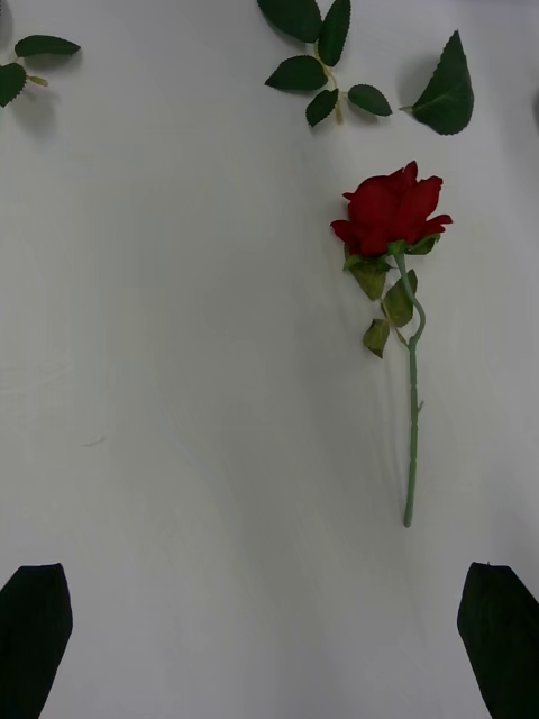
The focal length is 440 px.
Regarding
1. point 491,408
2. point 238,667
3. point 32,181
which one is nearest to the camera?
point 32,181

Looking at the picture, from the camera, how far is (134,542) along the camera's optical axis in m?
0.315

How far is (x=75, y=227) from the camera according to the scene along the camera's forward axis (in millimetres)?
312

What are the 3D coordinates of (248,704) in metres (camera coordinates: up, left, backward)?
(-0.270, 0.014, -0.340)

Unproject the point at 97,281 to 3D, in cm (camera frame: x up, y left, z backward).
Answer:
(5.6, 12.2, -31.5)

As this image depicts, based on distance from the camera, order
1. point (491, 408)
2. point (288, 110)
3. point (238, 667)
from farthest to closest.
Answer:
point (491, 408)
point (288, 110)
point (238, 667)

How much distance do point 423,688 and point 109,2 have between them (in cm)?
63.4

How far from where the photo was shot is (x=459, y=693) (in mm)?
416

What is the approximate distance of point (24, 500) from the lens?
0.956ft

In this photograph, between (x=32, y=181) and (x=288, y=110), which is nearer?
(x=32, y=181)

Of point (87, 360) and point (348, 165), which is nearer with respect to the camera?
point (87, 360)

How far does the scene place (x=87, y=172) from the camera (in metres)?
0.316

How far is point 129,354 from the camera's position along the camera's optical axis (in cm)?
32.1

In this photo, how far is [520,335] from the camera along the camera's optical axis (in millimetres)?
469

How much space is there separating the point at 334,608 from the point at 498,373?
28.1 centimetres

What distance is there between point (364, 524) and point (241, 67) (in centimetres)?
40.4

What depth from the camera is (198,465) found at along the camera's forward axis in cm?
33.5

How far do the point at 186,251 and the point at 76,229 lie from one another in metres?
0.079

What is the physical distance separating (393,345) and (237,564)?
0.232 meters

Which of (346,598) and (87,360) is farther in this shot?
(346,598)

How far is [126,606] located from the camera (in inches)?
12.25

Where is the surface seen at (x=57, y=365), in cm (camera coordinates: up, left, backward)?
(-0.4, 14.4, -30.3)

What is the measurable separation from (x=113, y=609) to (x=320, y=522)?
17.0 centimetres
